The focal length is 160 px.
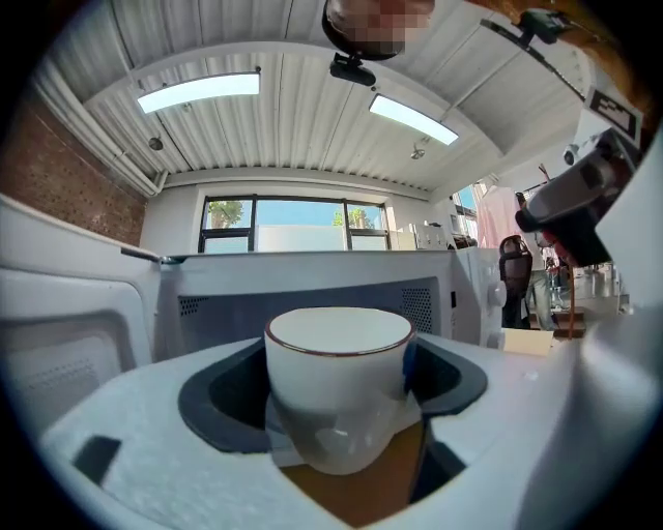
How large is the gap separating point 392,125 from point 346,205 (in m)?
1.614

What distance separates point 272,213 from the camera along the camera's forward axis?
2.662 metres

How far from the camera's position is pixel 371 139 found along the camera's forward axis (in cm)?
179.0

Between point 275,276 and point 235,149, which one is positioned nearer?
point 275,276

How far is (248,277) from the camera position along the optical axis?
11.7cm

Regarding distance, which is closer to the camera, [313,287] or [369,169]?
[313,287]

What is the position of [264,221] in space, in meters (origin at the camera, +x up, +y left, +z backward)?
(0.777, 1.243, -2.613)

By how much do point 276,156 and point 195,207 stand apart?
1.615 metres

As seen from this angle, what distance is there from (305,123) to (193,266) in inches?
93.09

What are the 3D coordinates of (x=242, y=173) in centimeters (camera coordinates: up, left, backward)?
(156.0, 156.0, -223.5)

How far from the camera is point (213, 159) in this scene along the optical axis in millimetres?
2057

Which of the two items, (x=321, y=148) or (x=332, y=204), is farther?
(x=332, y=204)

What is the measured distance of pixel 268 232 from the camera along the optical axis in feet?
8.551

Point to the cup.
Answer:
(336, 382)

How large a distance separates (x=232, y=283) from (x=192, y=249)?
2.889 metres

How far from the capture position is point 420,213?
2834 millimetres

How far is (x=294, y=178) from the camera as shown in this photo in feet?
7.936

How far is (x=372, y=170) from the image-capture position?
7.985 ft
